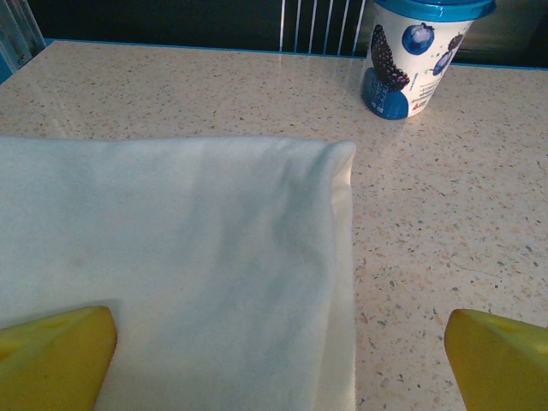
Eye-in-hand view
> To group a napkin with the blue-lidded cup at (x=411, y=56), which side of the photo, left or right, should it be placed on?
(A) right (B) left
A
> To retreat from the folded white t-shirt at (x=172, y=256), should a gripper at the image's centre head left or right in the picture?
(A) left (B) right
B
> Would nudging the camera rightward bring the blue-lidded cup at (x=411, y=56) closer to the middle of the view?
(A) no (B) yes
B
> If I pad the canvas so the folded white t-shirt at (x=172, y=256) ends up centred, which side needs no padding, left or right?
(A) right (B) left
A
